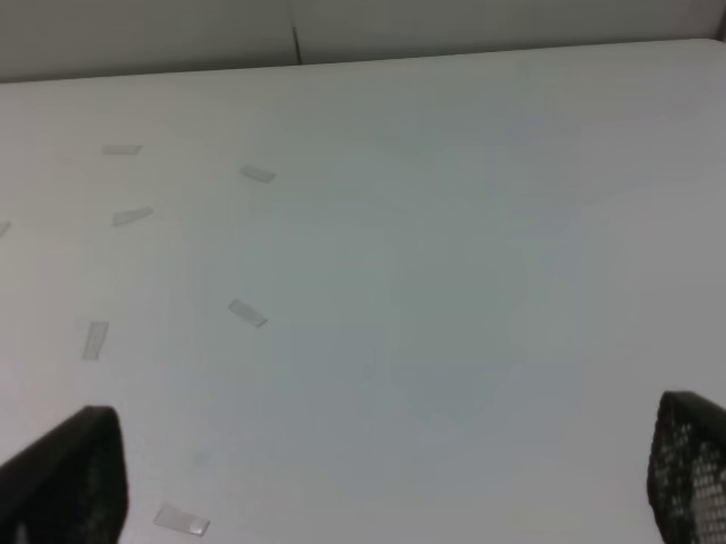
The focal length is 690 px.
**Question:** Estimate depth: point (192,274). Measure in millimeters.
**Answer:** 497 millimeters from the camera.

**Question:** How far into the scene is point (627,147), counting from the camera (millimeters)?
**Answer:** Roughly 553 millimeters from the viewpoint.

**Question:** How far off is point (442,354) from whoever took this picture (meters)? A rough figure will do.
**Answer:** Point (442,354) sits about 0.44 meters away.

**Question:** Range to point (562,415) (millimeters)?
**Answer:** 406 millimeters or so.

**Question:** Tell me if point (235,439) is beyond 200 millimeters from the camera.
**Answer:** yes

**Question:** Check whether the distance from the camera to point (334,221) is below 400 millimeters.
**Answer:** no

